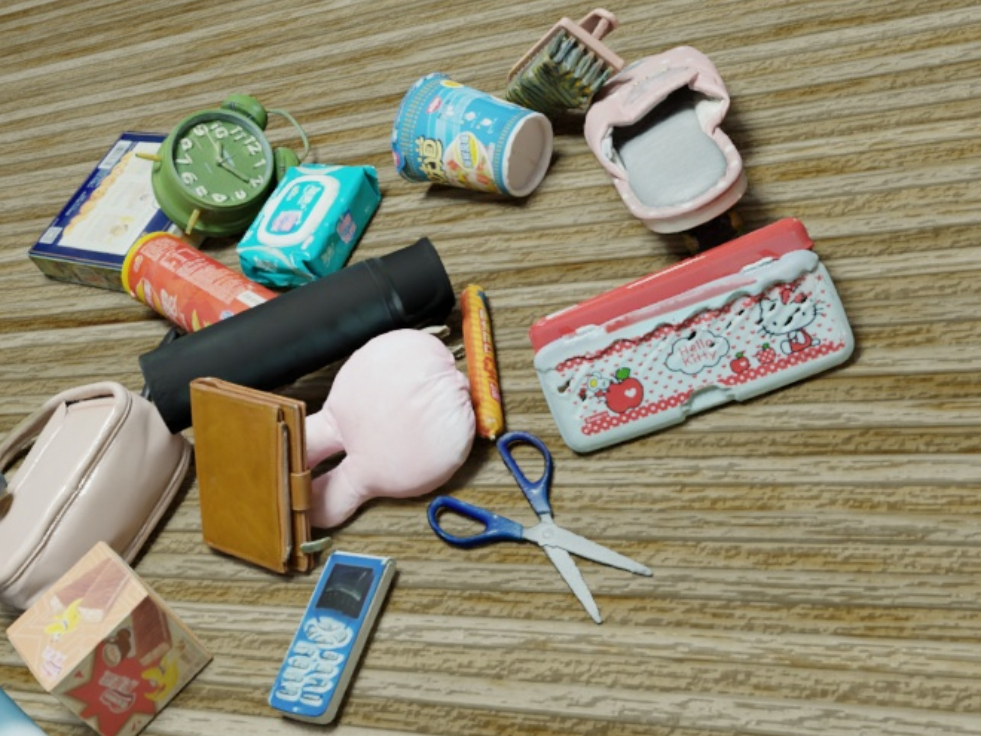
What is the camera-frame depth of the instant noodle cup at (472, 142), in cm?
115.3
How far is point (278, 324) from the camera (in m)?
1.027
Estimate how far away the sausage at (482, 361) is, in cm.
103.3
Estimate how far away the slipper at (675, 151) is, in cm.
105.1
